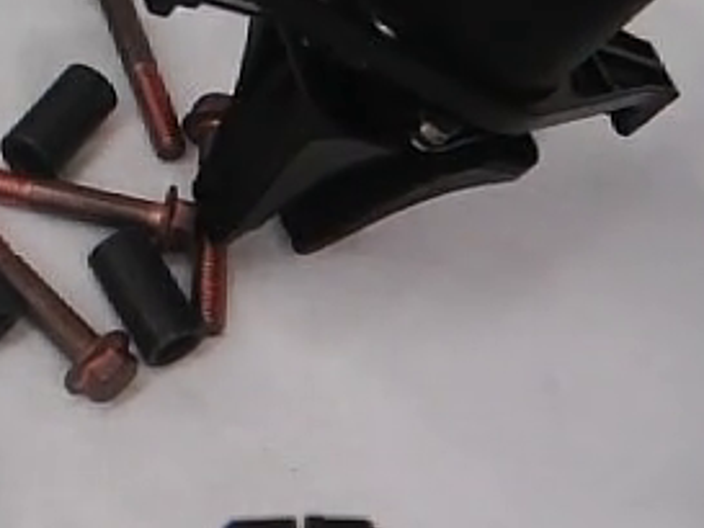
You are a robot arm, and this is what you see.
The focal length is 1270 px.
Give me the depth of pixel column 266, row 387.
Approx. 339 millimetres

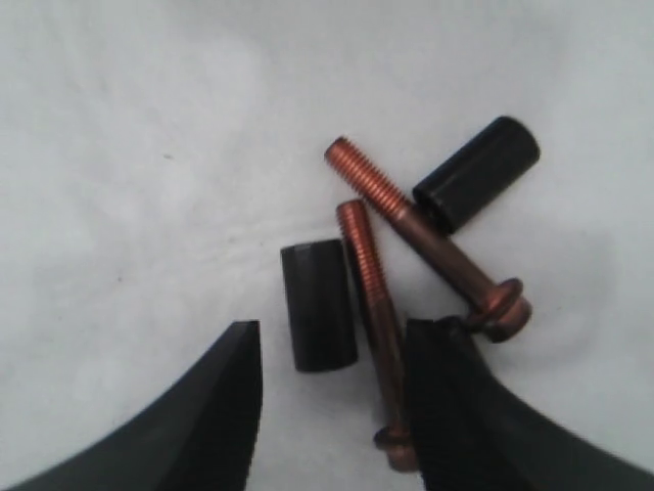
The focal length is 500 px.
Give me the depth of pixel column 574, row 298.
Approx. 158 millimetres

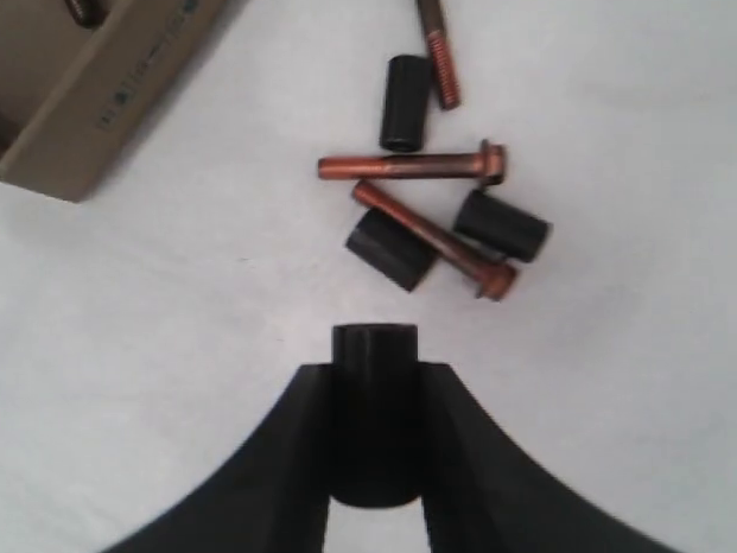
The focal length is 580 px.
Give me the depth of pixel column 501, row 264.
Approx. 244 millimetres

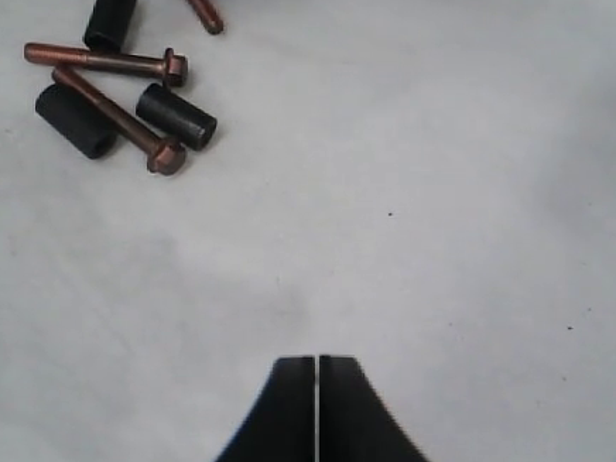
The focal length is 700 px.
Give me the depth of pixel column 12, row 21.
Approx. 335 millimetres

